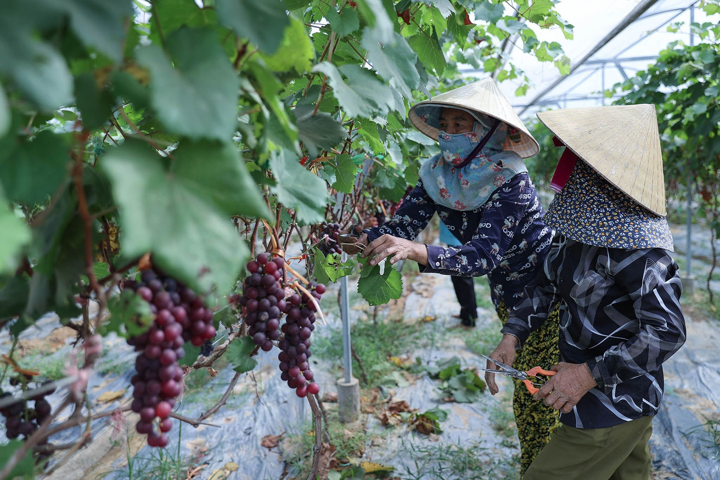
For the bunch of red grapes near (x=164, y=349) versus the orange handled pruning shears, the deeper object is the orange handled pruning shears.
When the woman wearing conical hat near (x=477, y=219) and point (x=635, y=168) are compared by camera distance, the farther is the woman wearing conical hat near (x=477, y=219).
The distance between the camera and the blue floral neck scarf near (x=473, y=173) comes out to 1.82 m.
